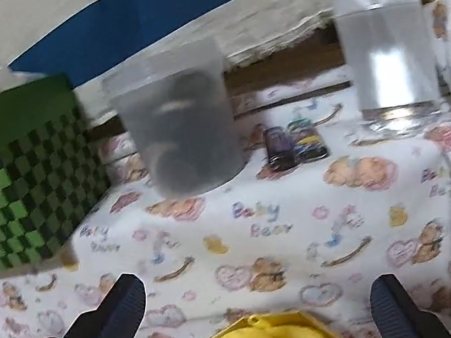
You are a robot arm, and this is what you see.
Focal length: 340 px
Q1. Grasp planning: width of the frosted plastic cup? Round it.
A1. My estimate is 0.08 m.

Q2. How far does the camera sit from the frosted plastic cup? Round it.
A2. 0.22 m.

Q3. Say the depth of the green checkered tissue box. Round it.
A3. About 0.20 m.

